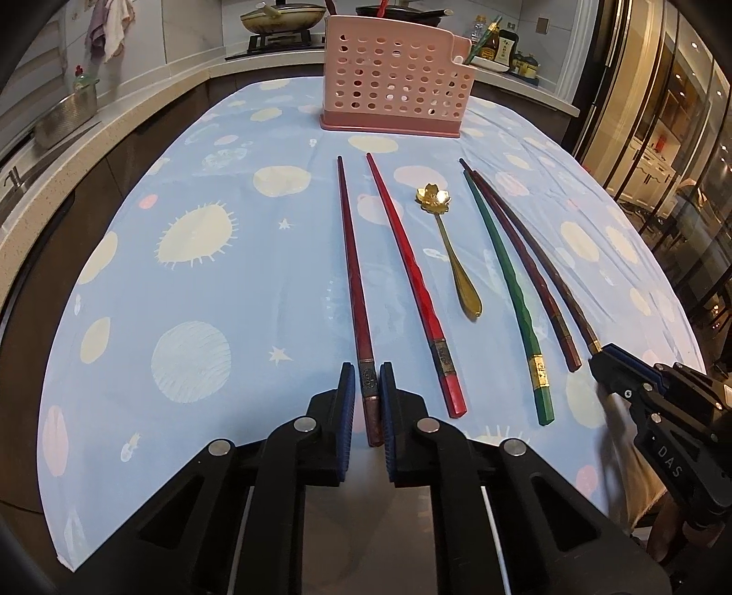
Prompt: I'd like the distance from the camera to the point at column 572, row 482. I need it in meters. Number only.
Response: 0.096

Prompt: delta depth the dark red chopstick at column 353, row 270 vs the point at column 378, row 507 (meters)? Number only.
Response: 0.072

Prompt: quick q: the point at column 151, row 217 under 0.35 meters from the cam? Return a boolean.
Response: true

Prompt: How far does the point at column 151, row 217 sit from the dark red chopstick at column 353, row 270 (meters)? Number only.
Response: 0.184

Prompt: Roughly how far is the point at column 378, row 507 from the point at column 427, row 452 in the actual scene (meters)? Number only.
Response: 0.051

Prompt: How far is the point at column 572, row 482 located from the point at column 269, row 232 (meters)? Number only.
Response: 0.242

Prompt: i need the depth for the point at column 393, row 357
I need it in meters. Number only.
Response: 0.136

